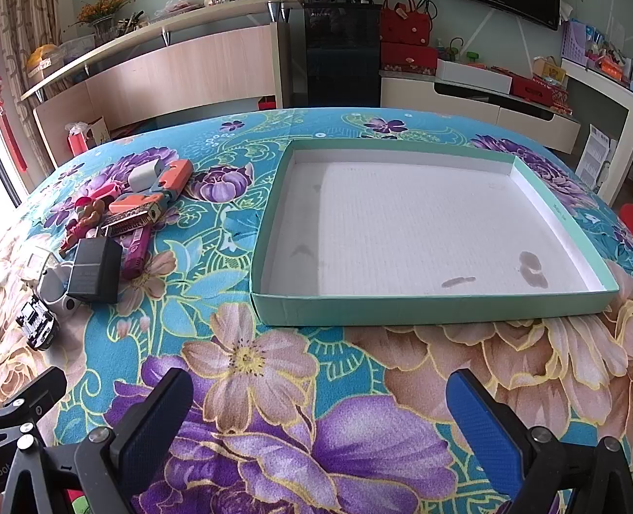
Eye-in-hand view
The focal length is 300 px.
[request] For point (525, 392) and point (231, 96), whose distance to the camera is larger?
A: point (231, 96)
B: point (525, 392)
[reply] A
[request] For point (562, 212) and point (92, 189), whose distance to the camera is larger?
A: point (562, 212)
B: point (92, 189)
[reply] B
[request] For point (339, 63) and point (350, 225), whose distance to the camera is larger?
A: point (350, 225)
B: point (339, 63)
[reply] B
[request] So how far away from us is point (165, 177) in this picture?
A: 0.324 metres
B: 0.218 metres
[reply] A
